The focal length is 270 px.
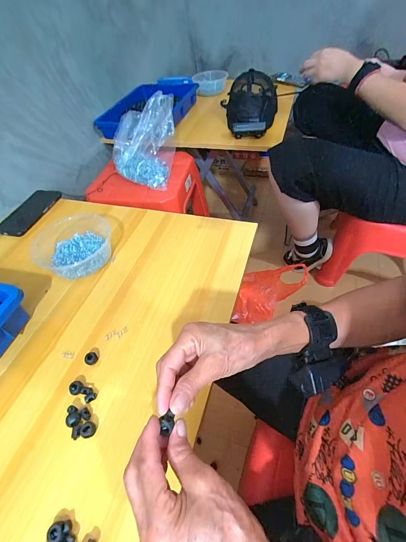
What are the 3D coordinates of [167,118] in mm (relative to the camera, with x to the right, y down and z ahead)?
(-84, -362, 645)

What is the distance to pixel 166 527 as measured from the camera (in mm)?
185

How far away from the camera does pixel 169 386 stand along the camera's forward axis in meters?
0.254

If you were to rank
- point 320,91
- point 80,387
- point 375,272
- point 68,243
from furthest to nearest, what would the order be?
point 375,272
point 320,91
point 68,243
point 80,387

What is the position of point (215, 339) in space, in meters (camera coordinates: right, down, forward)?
(0.012, 0.067, 0.269)

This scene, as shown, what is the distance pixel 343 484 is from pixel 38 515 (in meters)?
0.302

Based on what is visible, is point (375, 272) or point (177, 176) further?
point (375, 272)

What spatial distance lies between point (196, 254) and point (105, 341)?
21.1 cm

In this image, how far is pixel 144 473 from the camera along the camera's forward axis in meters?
0.211

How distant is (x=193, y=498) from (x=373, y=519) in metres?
0.150

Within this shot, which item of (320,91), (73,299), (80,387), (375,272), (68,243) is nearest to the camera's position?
(80,387)

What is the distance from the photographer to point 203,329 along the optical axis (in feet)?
0.899

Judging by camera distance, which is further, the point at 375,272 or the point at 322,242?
the point at 375,272

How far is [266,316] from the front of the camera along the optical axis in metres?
0.813

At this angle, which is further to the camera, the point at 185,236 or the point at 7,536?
the point at 185,236

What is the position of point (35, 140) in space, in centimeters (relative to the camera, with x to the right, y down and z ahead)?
(-38.3, -29.8, 61.9)

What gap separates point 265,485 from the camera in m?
0.409

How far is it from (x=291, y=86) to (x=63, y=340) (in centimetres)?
90.0

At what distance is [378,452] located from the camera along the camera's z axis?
229mm

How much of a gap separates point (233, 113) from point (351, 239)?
0.504m

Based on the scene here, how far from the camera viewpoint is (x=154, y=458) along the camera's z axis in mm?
221

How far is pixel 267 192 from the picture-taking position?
118.8 cm

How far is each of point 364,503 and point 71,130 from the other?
876 millimetres
